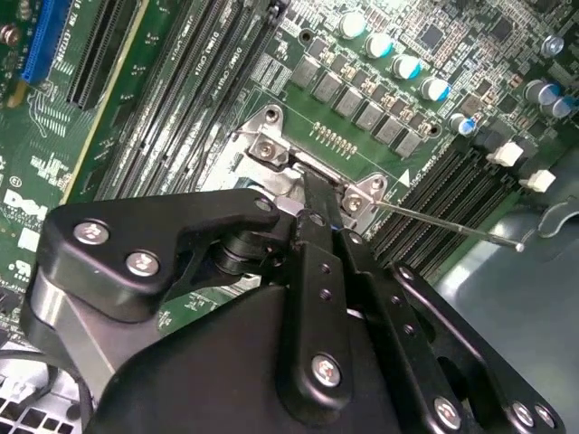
The point at (516, 353) is less than 4.2 inches from camera, true?
Answer:
nope
The point at (171, 53) is less than 2 inches from camera, true?
Answer:
nope
The point at (408, 205) is less than 3 inches from camera, true?
Answer:
nope
The point at (324, 296) is less than 1.5 inches from camera, true?
Answer:
nope
The point at (336, 250) is less than 8 inches from camera, true?
Answer:
yep
The point at (201, 240) is less than 7 inches from camera, true?
Answer:
yep
